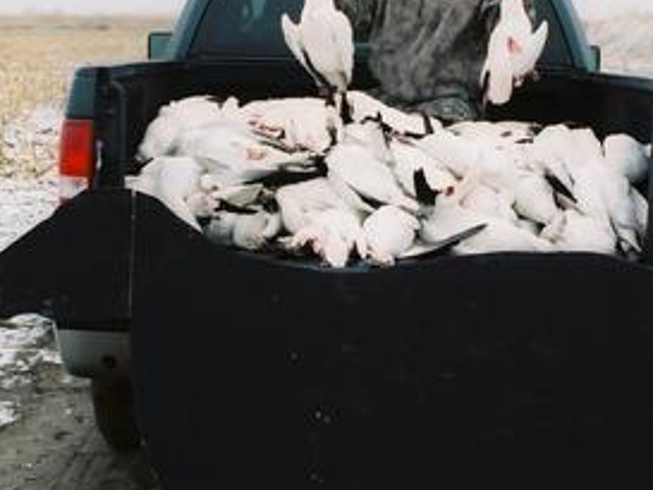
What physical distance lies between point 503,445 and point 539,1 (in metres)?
3.33

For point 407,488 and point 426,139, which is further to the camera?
point 426,139

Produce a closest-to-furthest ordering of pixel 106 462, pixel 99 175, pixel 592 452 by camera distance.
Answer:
pixel 592 452
pixel 99 175
pixel 106 462

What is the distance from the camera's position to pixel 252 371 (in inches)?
116

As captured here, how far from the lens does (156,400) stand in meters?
3.01

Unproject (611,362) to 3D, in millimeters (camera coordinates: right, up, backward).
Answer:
(701, -289, -2822)

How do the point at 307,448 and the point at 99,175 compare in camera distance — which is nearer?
the point at 307,448

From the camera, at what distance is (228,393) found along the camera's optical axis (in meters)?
2.96

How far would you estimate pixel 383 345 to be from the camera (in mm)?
2871

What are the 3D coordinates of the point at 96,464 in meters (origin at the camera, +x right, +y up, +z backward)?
(-0.90, -0.87, -4.70)

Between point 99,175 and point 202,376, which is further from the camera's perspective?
point 99,175

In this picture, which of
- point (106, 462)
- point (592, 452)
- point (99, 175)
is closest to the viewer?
point (592, 452)

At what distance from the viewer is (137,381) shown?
301 centimetres

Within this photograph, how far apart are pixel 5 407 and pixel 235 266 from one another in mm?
2771

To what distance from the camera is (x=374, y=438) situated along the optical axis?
2.91 m

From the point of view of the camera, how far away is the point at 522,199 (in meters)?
3.50

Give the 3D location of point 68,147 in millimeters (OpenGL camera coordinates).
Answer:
(-797, 304, -3732)

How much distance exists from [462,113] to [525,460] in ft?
8.28

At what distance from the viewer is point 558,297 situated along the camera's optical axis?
2.80 meters

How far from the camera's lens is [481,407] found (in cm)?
287

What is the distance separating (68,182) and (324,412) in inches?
53.1

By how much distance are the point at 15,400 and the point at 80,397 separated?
11.1 inches

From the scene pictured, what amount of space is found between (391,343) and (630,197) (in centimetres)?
109
